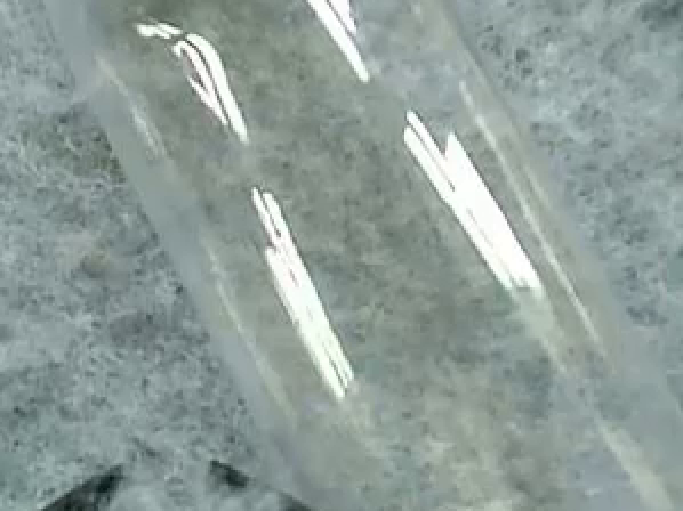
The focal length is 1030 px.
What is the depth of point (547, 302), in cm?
13.8
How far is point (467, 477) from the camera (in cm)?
13.6
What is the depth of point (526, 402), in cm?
13.7
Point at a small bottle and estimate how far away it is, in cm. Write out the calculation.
Location: (446, 382)
Edge pixels: (181, 275), (497, 96)
Apparent size = √((497 - 181)² + (275 - 96)²) = 363 px
Real size ≈ 5.0 cm
Depth = focal length × real size / apparent size = 1030 × 5.0 / 363 = 14.2 cm
